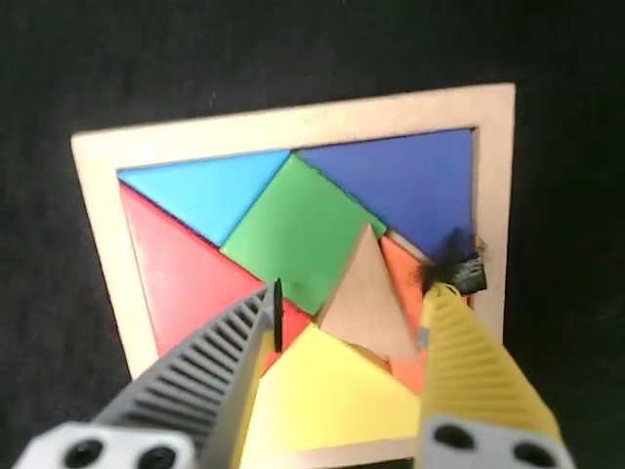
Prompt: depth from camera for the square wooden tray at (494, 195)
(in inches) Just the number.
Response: 5.1

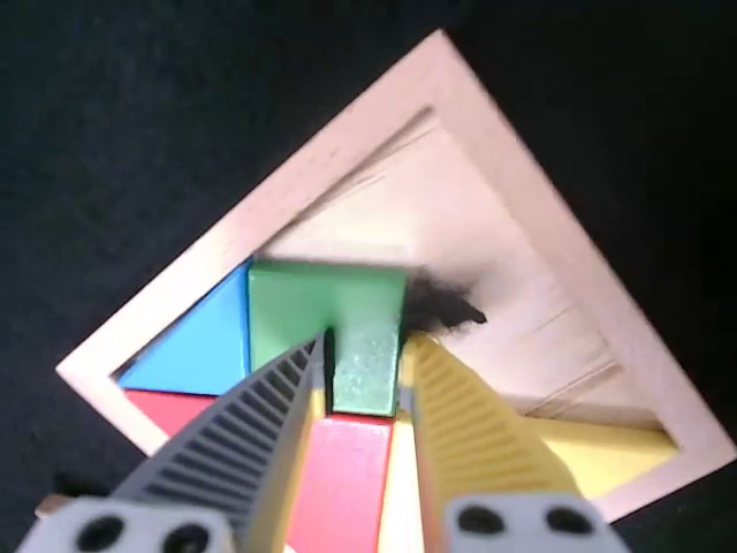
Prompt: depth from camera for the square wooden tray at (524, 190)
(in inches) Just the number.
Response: 4.0

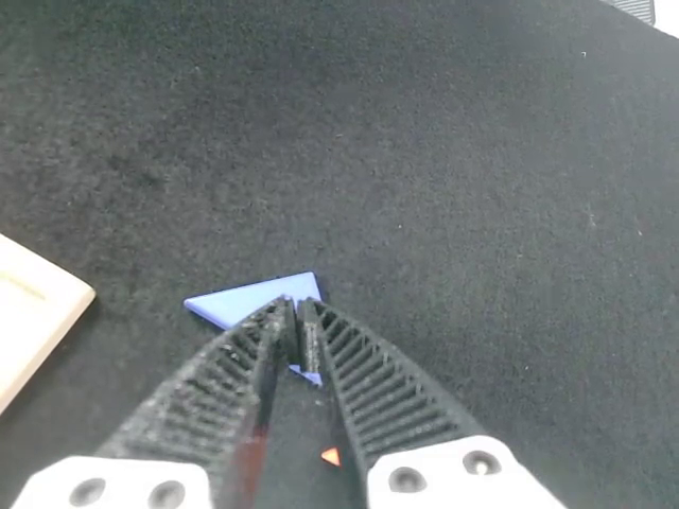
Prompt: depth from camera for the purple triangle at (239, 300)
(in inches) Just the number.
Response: 6.9

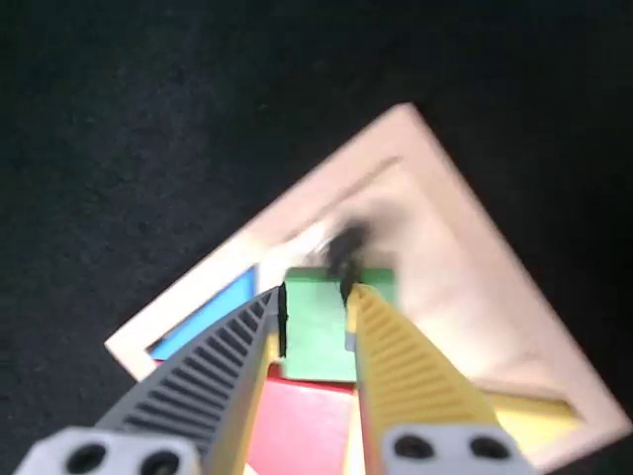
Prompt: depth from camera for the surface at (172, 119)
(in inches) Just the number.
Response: 4.8

